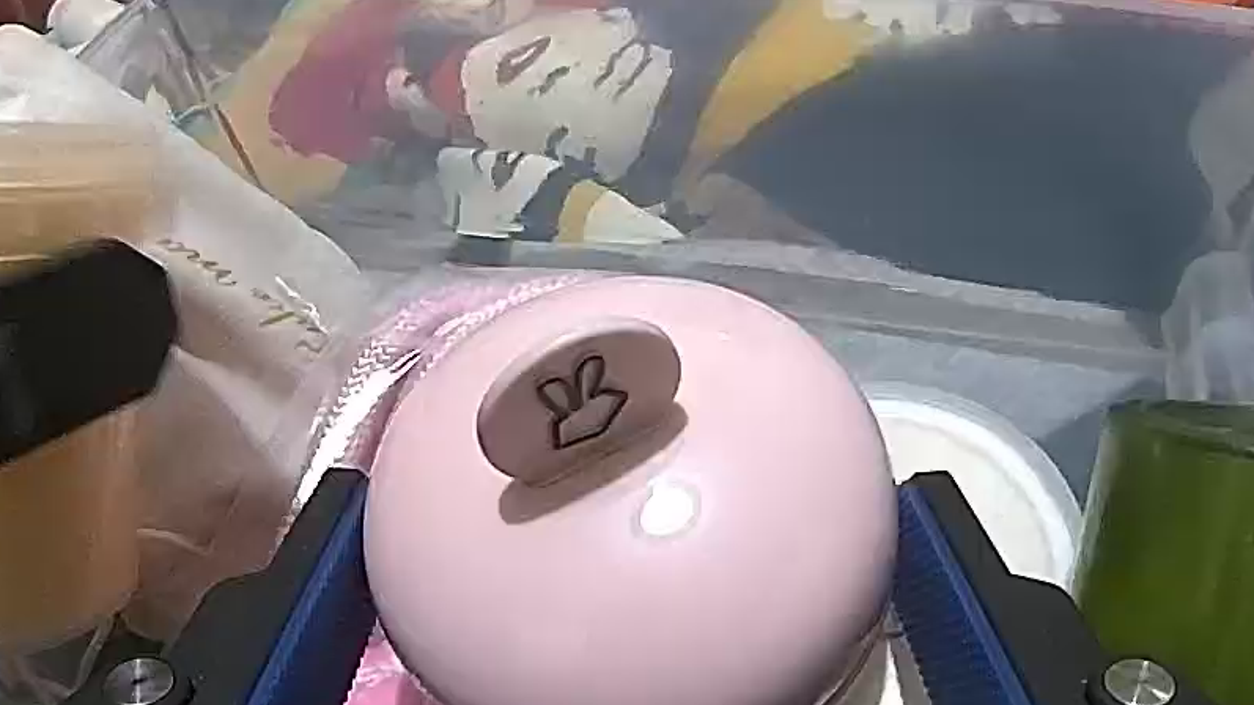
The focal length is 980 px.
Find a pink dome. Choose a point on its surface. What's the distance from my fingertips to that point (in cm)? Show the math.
Where the fingertips would meet: pixel (636, 517), depth ≈ 12.9 cm
Pink dome: pixel (633, 559), depth ≈ 8.7 cm
Ahead = object depth − fingertip depth = 8.7 − 12.9 = -4.2 cm
Right of the fingertips ≈ -0.1 cm
Down from the fingertips ≈ -0.8 cm
Distance = √(ahead² + right² + down²) = √((-4.2)² + (-0.1)² + (-0.8)²) = 4.3 cm
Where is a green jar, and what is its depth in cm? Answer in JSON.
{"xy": [1246, 559], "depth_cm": 7.9}
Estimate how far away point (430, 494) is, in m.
0.10
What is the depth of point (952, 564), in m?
0.09
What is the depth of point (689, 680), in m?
0.08
